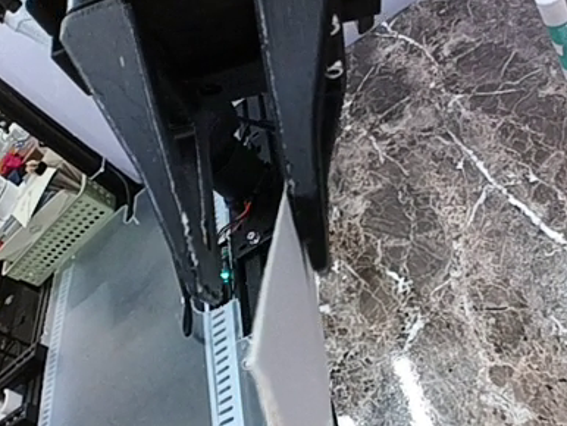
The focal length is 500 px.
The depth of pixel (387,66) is 0.57m.
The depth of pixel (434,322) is 0.35m.
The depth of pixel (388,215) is 0.44m.
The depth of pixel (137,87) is 0.12m.
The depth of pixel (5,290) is 3.27m.
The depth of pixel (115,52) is 0.12m.
